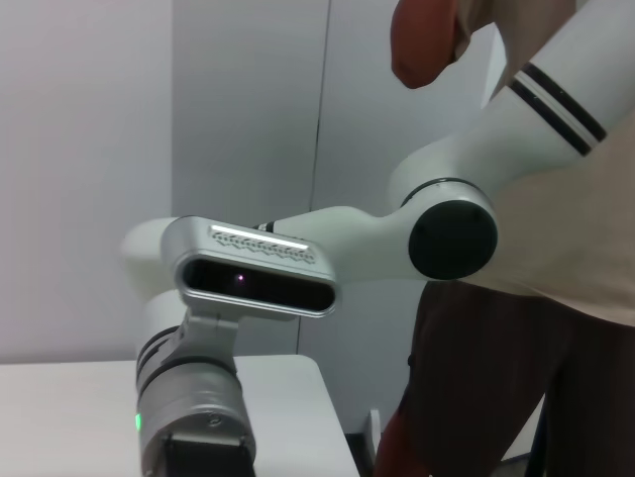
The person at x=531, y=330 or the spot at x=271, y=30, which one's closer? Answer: the person at x=531, y=330
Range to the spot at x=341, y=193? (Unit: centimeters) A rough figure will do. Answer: 137 centimeters
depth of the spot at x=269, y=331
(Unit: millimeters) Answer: 1519 millimeters
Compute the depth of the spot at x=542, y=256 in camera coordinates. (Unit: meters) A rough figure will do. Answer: 0.74 meters
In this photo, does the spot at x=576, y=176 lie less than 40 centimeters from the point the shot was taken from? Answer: nope
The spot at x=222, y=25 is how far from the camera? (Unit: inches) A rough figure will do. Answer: 46 inches
